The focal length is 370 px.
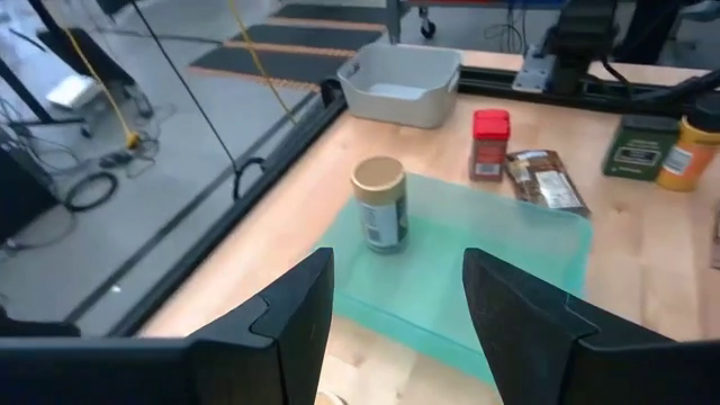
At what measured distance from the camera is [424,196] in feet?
1.509

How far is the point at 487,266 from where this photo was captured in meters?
0.090

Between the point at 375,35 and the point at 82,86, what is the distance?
7.144 feet

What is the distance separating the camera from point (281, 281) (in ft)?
0.270

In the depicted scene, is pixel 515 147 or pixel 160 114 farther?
pixel 160 114

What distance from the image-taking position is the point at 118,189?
1.999 metres

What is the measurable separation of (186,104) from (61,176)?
889 mm

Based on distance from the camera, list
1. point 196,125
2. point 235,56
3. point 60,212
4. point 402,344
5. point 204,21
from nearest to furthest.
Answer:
point 402,344, point 60,212, point 196,125, point 235,56, point 204,21

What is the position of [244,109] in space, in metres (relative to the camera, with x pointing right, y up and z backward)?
(-0.791, 0.644, -2.432)

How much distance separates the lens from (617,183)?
0.484 metres

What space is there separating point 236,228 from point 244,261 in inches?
2.49

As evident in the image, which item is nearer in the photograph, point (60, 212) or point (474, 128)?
point (474, 128)

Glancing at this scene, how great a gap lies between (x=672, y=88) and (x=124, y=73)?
3.223m

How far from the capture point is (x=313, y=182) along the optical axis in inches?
22.24

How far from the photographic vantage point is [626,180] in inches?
19.16

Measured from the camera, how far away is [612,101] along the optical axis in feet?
1.917

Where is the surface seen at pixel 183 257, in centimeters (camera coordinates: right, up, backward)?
(-23.1, -6.6, -46.8)
